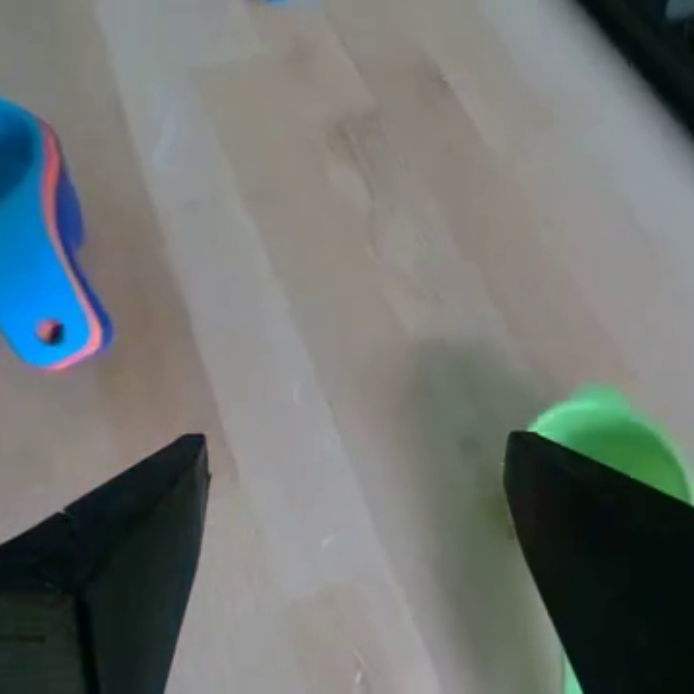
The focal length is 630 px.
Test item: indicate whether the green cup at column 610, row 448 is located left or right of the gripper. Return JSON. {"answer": "right"}
